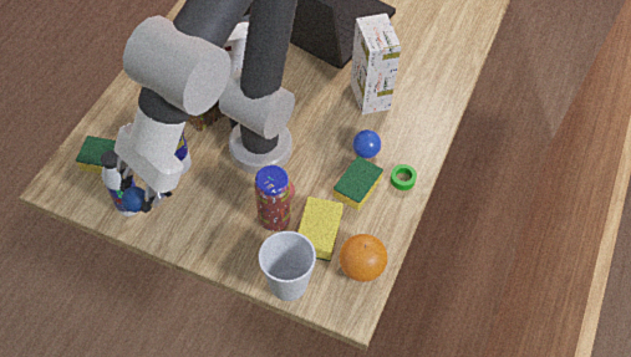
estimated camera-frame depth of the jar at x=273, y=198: 112 cm
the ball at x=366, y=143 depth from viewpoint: 127 cm
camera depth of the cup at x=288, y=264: 116 cm
